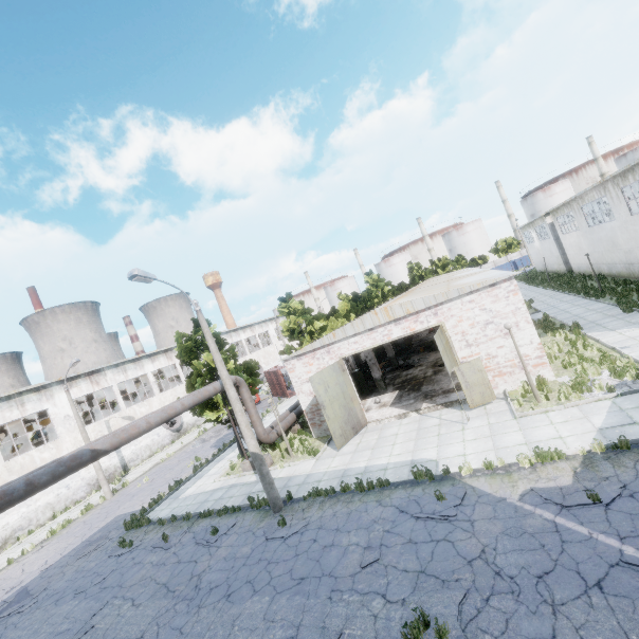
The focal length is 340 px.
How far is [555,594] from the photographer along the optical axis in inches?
252

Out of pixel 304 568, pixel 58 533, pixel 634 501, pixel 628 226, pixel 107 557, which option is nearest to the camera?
pixel 634 501

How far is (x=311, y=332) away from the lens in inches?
1256

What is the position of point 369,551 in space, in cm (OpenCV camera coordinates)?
(136, 635, 922)

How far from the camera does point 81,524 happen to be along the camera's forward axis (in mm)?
21216

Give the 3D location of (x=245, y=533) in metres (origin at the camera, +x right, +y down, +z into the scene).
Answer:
(-2.77, 8.06, 12.61)

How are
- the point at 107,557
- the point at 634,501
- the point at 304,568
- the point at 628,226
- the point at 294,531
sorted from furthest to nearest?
1. the point at 628,226
2. the point at 107,557
3. the point at 294,531
4. the point at 304,568
5. the point at 634,501

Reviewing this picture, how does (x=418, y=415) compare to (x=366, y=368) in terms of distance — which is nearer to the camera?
(x=418, y=415)

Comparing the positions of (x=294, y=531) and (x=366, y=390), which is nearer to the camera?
(x=294, y=531)

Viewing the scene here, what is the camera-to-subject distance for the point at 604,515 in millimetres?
7624

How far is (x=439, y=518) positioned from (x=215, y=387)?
1158 centimetres

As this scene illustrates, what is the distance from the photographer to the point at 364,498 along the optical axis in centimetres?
1186

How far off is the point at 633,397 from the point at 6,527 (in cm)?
3546

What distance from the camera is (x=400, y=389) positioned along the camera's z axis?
22.4 m

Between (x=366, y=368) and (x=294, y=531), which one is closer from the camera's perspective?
(x=294, y=531)

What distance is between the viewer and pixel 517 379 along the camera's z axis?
51.6 ft

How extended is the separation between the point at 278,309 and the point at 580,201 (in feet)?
96.5

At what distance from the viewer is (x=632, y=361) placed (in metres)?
13.7

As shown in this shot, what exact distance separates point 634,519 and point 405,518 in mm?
5217

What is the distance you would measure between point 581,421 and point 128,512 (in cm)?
2333

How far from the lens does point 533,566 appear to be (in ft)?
23.3

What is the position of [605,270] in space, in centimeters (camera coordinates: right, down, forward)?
(2633, -447, 3174)

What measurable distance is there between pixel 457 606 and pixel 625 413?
334 inches
